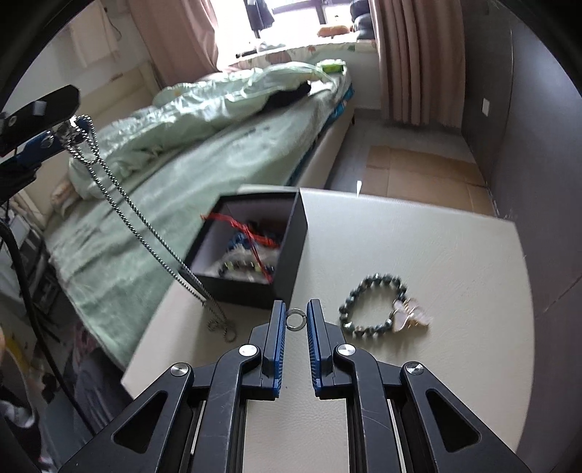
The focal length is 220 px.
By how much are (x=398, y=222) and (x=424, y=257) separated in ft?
0.189

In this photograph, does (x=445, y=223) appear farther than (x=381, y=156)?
No

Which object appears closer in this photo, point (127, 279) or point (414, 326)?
point (414, 326)

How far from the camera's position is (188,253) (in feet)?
0.718

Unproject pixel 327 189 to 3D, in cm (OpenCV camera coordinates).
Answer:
(16.1, -28.3, 101.8)

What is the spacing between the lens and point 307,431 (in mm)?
141

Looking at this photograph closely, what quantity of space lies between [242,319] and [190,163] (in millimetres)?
471

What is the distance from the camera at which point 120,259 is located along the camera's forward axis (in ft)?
1.136

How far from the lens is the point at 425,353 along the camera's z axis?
6.29 inches

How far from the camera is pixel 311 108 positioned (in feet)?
2.141

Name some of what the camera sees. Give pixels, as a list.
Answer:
- small silver ring (295, 319)

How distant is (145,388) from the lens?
7.12 inches

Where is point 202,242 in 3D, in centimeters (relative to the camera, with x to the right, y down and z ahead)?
(-10.3, -0.9, 24.0)

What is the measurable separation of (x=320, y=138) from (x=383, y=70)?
874 millimetres

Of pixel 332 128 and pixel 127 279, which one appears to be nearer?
pixel 127 279

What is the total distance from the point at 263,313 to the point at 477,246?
26.1 cm

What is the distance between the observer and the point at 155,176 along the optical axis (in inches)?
20.96

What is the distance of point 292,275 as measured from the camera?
227 mm
